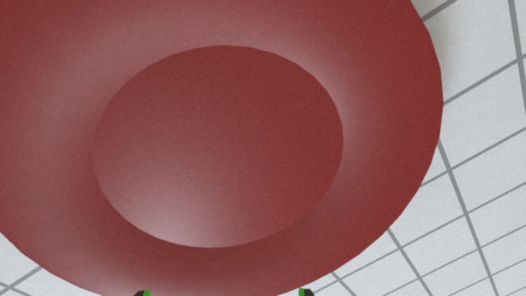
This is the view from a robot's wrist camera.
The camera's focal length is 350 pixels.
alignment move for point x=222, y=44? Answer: It needs 0.007 meters left and 0.054 meters up.
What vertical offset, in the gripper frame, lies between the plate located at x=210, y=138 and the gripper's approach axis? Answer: Shift 0.009 meters up to line up.
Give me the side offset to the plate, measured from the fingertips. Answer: That's 0.015 meters left.
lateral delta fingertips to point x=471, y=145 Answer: It's 0.135 meters right.
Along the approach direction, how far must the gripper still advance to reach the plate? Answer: I'd say 0.091 meters.
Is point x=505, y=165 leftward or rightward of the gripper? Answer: Right for point x=505, y=165.
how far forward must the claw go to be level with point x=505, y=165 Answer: Around 0.135 meters forward.
